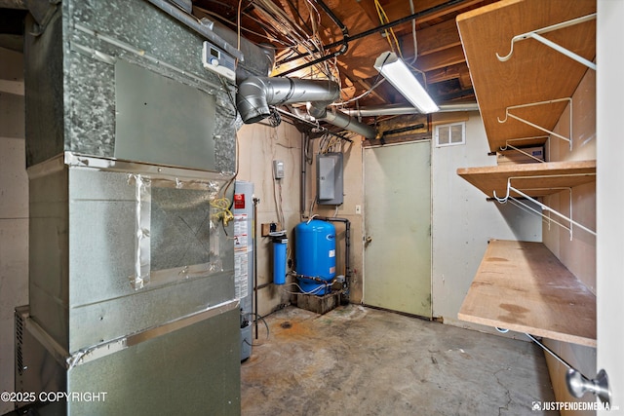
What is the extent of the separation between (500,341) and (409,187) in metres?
1.95

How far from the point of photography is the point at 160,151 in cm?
117

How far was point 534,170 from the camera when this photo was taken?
3.00 ft

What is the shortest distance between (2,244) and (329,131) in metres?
3.23

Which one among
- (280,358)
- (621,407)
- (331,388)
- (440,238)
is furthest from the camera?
(440,238)

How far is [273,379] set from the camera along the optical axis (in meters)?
2.20

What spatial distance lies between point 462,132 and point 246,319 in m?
3.12

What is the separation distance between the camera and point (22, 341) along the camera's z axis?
4.17ft

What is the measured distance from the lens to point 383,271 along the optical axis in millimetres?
3746

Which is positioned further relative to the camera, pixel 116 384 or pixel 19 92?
pixel 19 92

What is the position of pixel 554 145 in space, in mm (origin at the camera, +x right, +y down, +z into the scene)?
(1607, -414, 1800)

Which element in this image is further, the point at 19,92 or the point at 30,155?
the point at 19,92

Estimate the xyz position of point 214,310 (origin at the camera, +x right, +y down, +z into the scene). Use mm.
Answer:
(-495, 523, 1386)

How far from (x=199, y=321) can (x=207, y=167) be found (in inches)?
29.7

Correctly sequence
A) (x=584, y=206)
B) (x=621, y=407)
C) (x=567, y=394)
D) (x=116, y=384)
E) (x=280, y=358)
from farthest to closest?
(x=280, y=358) → (x=567, y=394) → (x=584, y=206) → (x=116, y=384) → (x=621, y=407)

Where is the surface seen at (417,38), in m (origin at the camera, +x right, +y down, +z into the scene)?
(0.84, -1.34, 2.15)

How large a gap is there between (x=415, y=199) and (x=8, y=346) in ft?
12.3

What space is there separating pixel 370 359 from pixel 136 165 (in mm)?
2438

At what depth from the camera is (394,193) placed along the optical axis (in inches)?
145

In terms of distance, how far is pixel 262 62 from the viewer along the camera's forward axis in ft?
6.97

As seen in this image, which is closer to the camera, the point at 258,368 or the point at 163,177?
the point at 163,177

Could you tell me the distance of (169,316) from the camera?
1204mm

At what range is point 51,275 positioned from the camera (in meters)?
1.04
